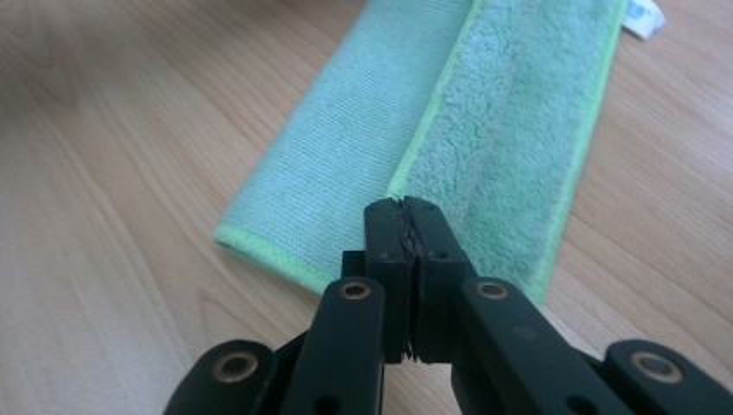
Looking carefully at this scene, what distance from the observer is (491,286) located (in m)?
0.073

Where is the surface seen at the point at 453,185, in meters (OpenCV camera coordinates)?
(0.033, -0.008, 0.140)

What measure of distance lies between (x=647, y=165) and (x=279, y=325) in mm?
168

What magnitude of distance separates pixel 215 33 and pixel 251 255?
0.477 ft

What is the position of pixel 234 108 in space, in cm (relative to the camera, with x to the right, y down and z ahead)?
(-6.7, -5.1, 19.1)

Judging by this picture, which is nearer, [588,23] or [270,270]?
[270,270]

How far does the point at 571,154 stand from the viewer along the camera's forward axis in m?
0.161

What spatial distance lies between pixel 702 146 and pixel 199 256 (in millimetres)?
222

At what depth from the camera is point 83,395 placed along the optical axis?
0.135 m

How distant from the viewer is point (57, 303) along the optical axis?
0.151 m

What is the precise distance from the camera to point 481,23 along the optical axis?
173mm

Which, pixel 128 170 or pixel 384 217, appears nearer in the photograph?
pixel 384 217

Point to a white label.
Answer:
[645, 16]

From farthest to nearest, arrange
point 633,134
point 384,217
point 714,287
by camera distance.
point 633,134 → point 714,287 → point 384,217

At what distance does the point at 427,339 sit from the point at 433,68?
15.0cm

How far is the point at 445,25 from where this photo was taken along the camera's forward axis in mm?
202

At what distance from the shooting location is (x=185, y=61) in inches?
8.27

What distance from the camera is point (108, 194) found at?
173 mm
